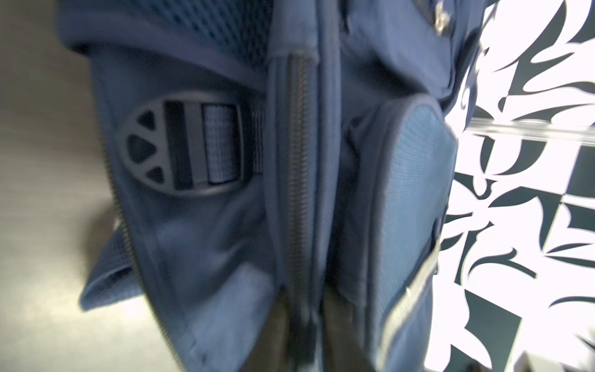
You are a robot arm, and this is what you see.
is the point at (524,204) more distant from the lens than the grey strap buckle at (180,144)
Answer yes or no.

yes

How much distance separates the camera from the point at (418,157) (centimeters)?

9.1 cm, roughly.

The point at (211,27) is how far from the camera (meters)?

Looks like 0.063 m.

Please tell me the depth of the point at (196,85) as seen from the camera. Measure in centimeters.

Around 7.0 cm.

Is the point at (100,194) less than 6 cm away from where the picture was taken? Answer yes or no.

no

